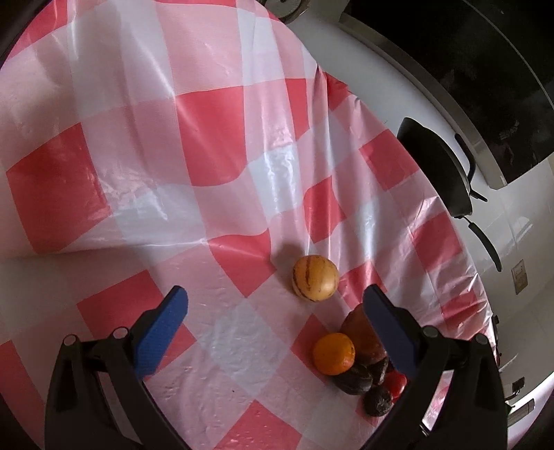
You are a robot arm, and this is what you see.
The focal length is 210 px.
Question: Is point 212,194 located more distant from the camera compared to point 385,297? Yes or no?
Answer: Yes.

Question: Is point 382,66 located more distant from the camera compared to point 223,172? Yes or no?
Answer: Yes.

Question: Is point 333,205 located more distant from the camera compared to point 107,172? Yes or no?
Answer: Yes.

Question: How far back from the lens is point 395,85? Answer in mm.
Answer: About 577 mm.

Question: Give the 3D distance separating point 385,297 and point 382,66. Answer in mm.
Answer: About 885 mm.

